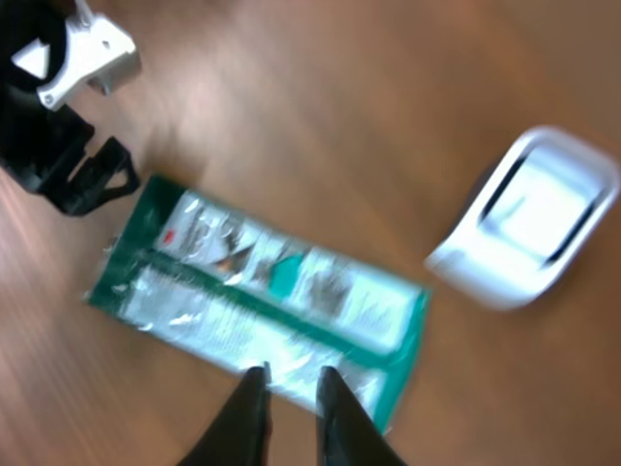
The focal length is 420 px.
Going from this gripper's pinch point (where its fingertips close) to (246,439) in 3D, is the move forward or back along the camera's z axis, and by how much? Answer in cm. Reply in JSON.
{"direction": "back", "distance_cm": 3.3}

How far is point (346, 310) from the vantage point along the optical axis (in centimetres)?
39.5

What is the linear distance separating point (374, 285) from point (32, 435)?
33.8 cm

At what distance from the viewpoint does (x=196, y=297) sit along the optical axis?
39.0 cm

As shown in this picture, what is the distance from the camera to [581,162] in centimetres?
34.0

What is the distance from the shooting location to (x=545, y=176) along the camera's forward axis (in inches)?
13.45

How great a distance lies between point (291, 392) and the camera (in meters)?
0.38

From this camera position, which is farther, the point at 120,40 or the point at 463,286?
the point at 463,286

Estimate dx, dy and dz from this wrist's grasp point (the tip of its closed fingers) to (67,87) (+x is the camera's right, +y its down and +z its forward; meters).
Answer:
(-0.159, -0.133, 0.179)

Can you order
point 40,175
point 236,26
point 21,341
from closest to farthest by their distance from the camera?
1. point 40,175
2. point 21,341
3. point 236,26

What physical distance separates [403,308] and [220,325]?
0.17 meters

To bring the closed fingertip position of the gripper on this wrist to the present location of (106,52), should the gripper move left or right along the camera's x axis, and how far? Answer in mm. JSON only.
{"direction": "left", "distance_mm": 138}

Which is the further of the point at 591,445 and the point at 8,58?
the point at 591,445

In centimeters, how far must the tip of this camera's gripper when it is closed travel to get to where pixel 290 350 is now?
30.1

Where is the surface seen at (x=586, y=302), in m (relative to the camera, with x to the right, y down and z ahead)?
(0.265, 0.067, 0.411)

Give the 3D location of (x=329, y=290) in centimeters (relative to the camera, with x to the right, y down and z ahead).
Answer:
(1.7, 5.4, 39.8)

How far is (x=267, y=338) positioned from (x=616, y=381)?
32.8 centimetres

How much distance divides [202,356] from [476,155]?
1.090 feet

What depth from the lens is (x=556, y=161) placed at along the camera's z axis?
34.0 centimetres

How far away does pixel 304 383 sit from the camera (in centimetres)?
38.1

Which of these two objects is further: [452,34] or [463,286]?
[452,34]

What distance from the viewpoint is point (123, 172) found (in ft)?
1.24

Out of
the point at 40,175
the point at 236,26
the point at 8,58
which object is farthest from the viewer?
the point at 236,26

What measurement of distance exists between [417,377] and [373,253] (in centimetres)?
12.1

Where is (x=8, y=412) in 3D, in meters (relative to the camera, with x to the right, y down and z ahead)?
(-0.272, 0.162, 0.364)

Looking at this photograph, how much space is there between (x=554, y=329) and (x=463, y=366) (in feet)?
0.31

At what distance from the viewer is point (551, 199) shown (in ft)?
1.12
